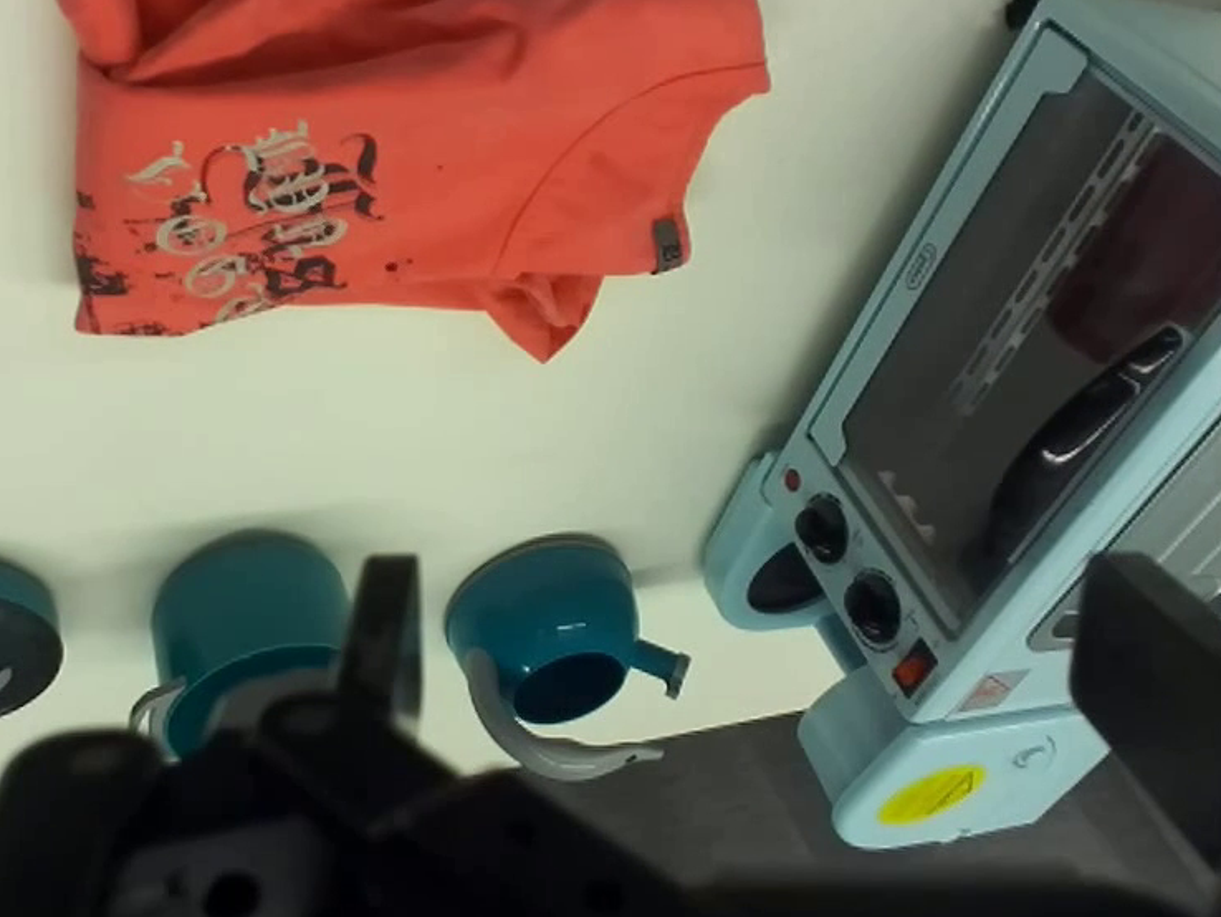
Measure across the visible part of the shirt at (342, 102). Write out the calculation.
True size: about 25.3 cm
Edge pixels: (78, 87), (716, 125)
Size in the image = sqrt((716 - 78)^2 + (125 - 87)^2) = 639 px
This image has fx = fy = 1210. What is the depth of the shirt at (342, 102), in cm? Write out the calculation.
Distance = focal length * true size / size in the image = 1210 * 25.3 / 639 = 47.9 cm
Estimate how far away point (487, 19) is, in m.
0.44
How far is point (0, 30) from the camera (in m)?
0.42
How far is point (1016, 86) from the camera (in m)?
0.55
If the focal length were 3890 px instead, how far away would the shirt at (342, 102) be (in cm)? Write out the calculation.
Distance = focal length * true size / size in the image = 3890 * 25.3 / 639 = 154.0 cm
